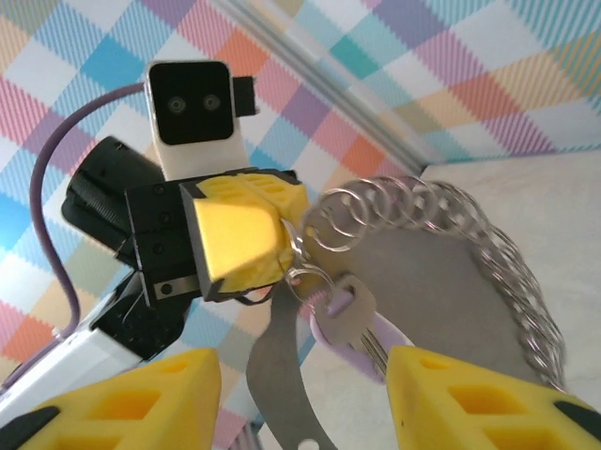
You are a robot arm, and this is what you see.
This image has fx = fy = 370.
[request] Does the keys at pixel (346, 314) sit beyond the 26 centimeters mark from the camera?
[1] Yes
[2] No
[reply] 2
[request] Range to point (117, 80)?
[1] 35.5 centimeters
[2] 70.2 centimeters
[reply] 2
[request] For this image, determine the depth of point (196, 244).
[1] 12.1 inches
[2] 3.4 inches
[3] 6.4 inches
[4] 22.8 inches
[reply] 3
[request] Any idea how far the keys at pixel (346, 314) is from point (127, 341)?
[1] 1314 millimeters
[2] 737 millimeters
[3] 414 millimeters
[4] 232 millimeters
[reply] 4
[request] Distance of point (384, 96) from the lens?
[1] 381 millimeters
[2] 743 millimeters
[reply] 2
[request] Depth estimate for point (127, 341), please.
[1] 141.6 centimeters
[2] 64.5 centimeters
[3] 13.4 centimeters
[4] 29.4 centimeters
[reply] 4
